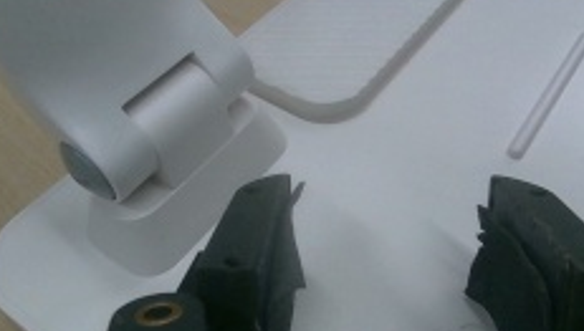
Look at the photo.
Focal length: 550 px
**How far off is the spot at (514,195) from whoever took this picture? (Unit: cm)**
8.3 cm

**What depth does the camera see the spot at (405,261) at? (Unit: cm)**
11.1 cm

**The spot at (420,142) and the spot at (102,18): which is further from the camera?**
the spot at (420,142)

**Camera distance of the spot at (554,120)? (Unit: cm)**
13.2 cm

